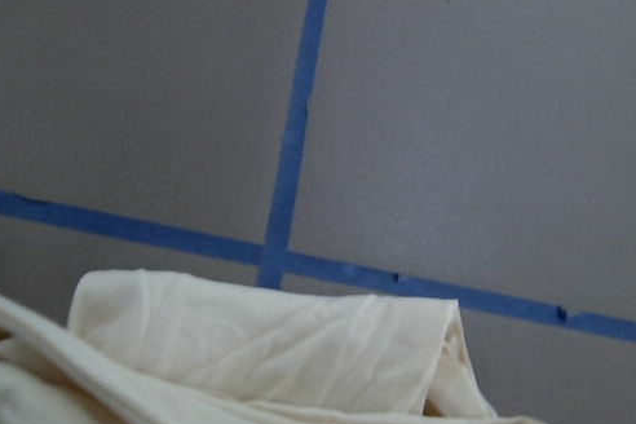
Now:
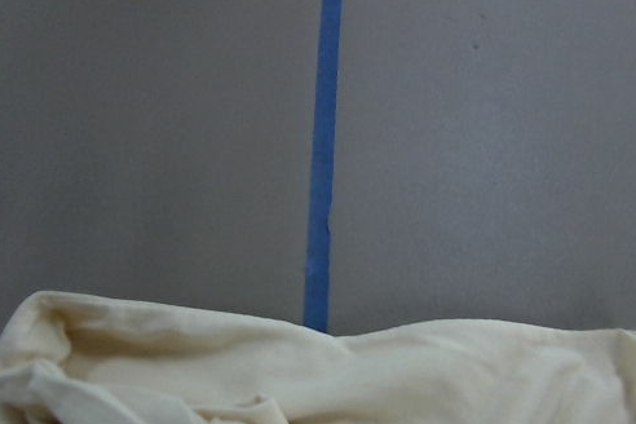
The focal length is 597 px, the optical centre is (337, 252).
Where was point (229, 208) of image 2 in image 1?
[218, 79]
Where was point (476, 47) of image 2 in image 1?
[448, 0]
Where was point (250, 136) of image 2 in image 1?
[244, 28]
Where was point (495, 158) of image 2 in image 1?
[457, 85]
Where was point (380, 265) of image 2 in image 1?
[349, 147]
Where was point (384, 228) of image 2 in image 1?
[356, 120]
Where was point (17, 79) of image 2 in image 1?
out of view
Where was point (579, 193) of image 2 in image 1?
[524, 124]
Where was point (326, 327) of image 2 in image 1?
[296, 187]
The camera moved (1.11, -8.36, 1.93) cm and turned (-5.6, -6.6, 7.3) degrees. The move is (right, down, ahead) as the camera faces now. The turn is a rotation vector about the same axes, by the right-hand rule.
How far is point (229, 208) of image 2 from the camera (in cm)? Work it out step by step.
In image 1: (218, 79)
Lens distortion: small
Corrected for the turn = (218, 79) rotated by (5.6, 6.6, -7.3) degrees = (260, 30)
Parallax in y = 30 - 208 = -178 px
Pixels from centre = 30 - 252 = -222 px
Depth = (focal length · move down - pixels from centre · move ahead) / parallax = (597 · (-8.36) - (-222) · 1.93) / (-178) = (-4990.92 - (-428.46)) / (-178) = -4562.46 / (-178) = 25.6 cm
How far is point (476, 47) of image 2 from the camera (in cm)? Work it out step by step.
In image 1: (448, 0)
Lens distortion: small
Corrected for the turn = (448, 0) rotated by (5.6, 6.6, -7.3) degrees = (489, -98)
Parallax in y = -98 - 47 = -145 px
Pixels from centre = -98 - 252 = -350 px
Depth = (focal length · move down - pixels from centre · move ahead) / parallax = (597 · (-8.36) - (-350) · 1.93) / (-145) = (-4990.92 - (-675.5)) / (-145) = -4315.42 / (-145) = 29.8 cm
